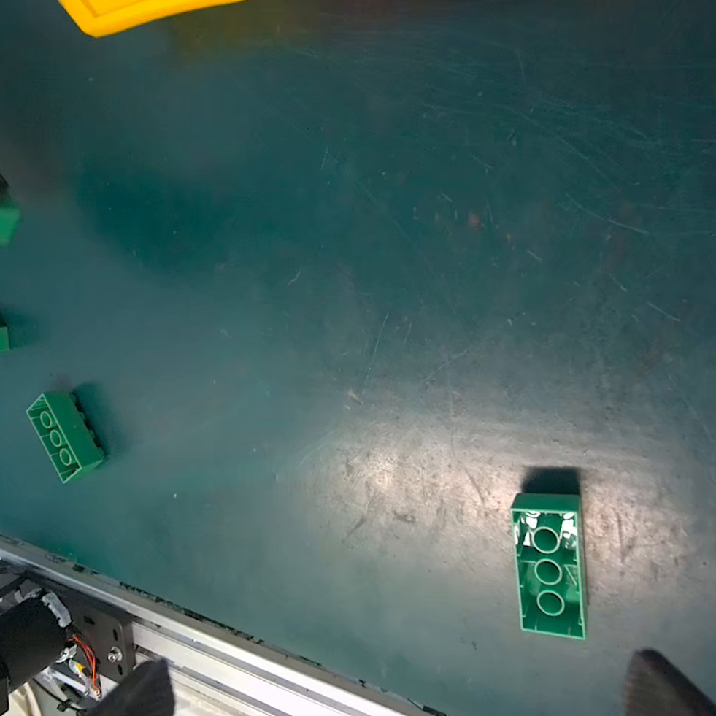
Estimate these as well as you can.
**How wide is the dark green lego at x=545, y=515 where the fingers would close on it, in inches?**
1.2

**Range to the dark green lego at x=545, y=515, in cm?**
24.2

